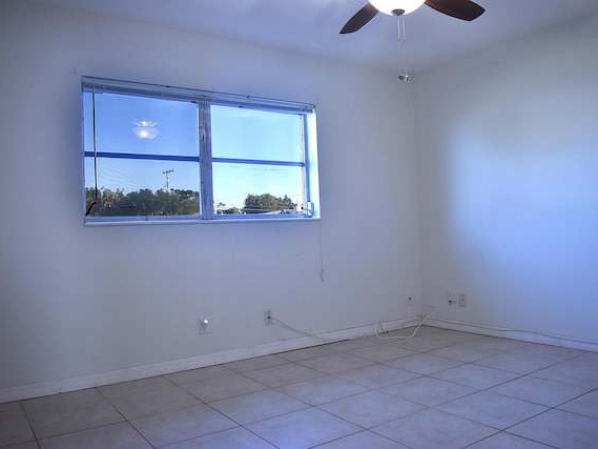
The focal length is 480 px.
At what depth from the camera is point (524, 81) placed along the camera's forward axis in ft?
12.4

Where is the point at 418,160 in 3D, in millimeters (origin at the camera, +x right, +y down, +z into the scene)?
(1185, -634, 4681)

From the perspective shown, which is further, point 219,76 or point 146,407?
point 219,76

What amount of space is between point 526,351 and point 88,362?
9.98 feet

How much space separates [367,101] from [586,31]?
5.86ft

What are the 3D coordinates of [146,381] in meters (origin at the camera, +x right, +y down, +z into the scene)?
(-1.00, 1.03, 3.17)

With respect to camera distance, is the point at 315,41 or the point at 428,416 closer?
the point at 428,416

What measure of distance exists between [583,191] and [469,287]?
1.27 metres

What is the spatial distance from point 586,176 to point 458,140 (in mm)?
1176

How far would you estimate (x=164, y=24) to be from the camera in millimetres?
3391

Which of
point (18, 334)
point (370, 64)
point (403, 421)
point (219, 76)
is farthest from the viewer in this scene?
point (370, 64)

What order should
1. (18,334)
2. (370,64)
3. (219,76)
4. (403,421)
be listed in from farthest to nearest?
(370,64) > (219,76) > (18,334) > (403,421)

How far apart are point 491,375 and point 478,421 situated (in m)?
0.77

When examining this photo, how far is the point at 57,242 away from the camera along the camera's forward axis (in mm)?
3037

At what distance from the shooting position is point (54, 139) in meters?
3.05

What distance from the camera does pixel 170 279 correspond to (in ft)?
11.1

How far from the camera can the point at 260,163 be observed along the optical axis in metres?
3.85

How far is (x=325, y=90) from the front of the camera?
4.14 m

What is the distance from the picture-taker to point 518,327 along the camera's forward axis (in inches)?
152

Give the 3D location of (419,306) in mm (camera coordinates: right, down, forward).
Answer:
(1192, 808, 4669)

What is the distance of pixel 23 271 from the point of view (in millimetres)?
2926

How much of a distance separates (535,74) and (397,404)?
9.09 feet

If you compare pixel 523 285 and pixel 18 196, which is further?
pixel 523 285
